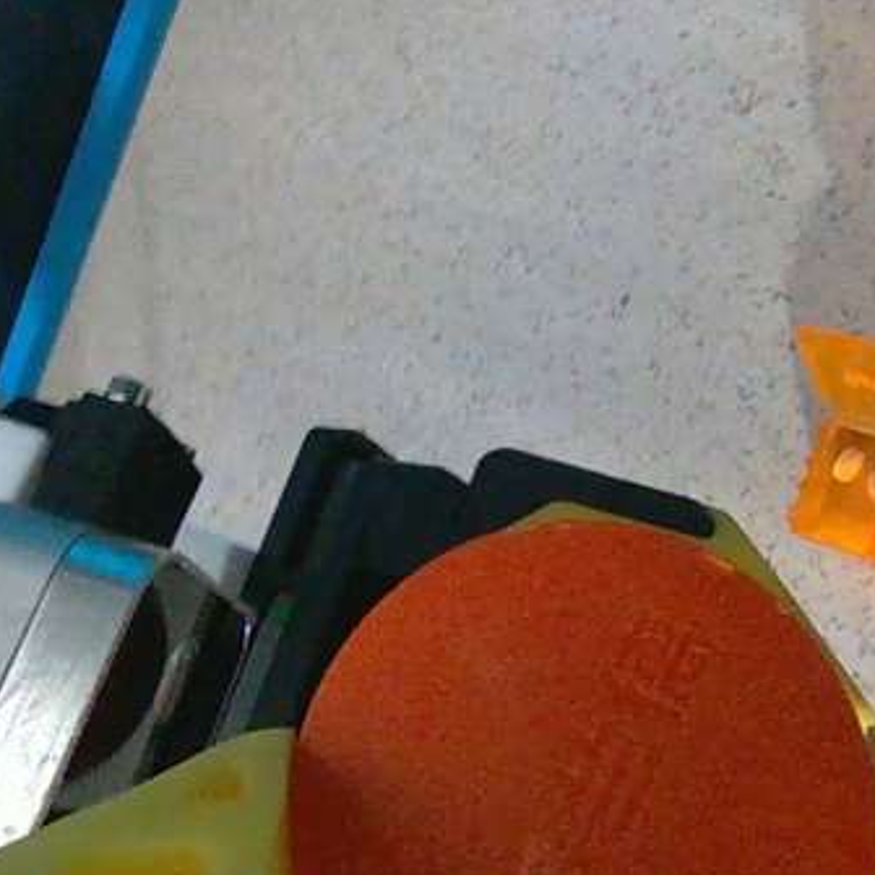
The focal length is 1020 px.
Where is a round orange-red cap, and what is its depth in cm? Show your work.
Pixel: (584, 787)
Edge pixels: (290, 778), (873, 778)
Size in pixels = 873 - 290 = 583 px
Actual size ~ 4.6 cm
Distance from the camera = focal length * actual size / size in pixels = 1020 * 4.6 / 583 = 8.0 cm
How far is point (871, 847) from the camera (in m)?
0.074
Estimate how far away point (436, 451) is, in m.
0.429
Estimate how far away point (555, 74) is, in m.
0.429
